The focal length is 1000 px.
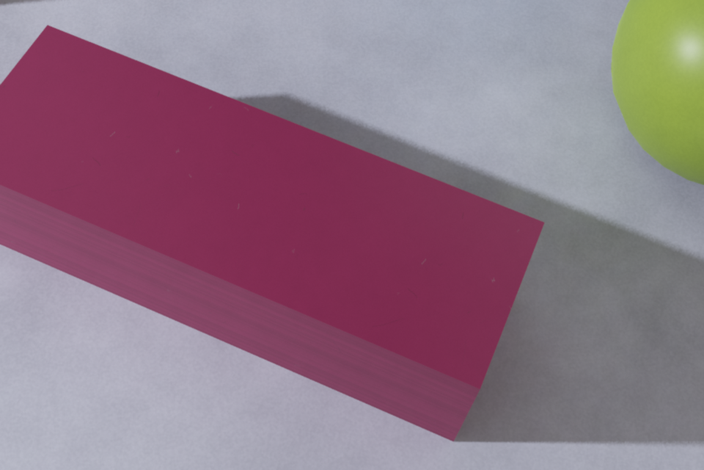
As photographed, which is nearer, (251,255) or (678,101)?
(251,255)

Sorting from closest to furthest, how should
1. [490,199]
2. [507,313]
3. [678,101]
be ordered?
[507,313] → [678,101] → [490,199]

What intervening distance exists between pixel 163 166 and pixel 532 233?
90mm

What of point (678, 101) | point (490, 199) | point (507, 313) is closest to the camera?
point (507, 313)

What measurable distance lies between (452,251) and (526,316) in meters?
0.04

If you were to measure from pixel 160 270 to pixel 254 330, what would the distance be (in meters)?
0.03

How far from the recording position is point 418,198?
243 millimetres

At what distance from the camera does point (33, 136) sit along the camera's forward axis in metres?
0.24

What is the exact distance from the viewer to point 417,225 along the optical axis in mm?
239

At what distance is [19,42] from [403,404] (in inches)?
6.36

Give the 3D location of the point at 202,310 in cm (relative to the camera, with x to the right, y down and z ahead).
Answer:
(-3.7, 1.9, 24.8)

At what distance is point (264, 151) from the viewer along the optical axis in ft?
0.81

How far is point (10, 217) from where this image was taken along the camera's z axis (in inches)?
9.85

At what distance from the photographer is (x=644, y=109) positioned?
0.874ft

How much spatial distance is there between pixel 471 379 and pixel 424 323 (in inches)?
0.65

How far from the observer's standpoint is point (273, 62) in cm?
30.6

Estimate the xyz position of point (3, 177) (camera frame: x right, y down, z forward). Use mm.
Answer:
(-82, -14, 237)

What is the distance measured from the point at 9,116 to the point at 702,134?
174 mm

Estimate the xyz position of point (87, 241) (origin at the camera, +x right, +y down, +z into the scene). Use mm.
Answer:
(-64, 2, 243)

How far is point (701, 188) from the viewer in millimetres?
295

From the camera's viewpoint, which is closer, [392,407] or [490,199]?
[392,407]

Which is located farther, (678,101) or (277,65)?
(277,65)

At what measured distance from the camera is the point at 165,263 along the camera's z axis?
23.4 cm
